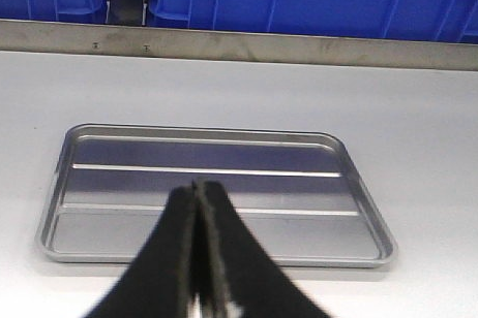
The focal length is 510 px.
- What's the spacing between the jaw tips and the grey metal tray seen at (295,197)?
- The grey metal tray seen at (295,197) is 29.1 centimeters away.
